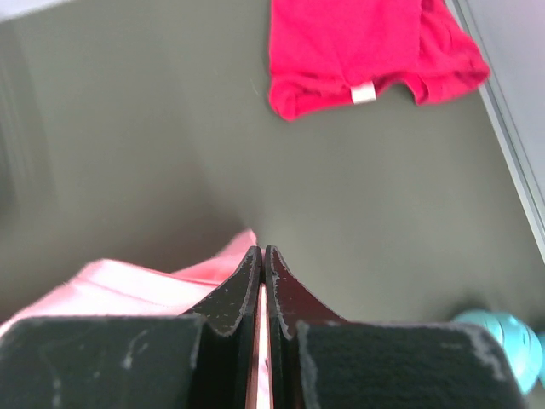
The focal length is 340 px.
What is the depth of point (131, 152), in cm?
39.4
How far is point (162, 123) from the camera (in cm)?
39.5
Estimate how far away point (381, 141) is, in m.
0.388
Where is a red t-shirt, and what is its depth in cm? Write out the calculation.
Position in the image: (366, 51)
Endpoints: (269, 60), (484, 60)
Apparent span = 484 - 269 = 215 px
Actual span ≈ 23.8 cm
Distance from the camera = focal length · actual span / apparent span = 340 · 23.8 / 215 = 37.6 cm
